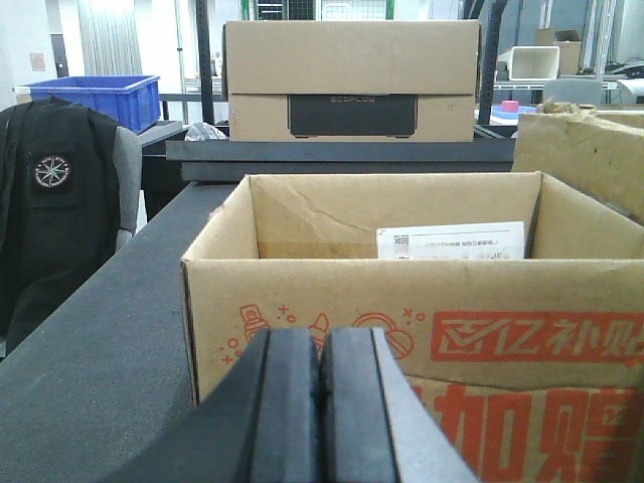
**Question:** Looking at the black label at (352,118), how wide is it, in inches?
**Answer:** 3

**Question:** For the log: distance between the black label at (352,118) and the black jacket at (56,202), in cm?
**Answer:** 68

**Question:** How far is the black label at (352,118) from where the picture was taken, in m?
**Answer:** 0.96

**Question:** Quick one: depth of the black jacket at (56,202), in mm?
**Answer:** 1116

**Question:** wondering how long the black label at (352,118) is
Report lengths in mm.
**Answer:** 250

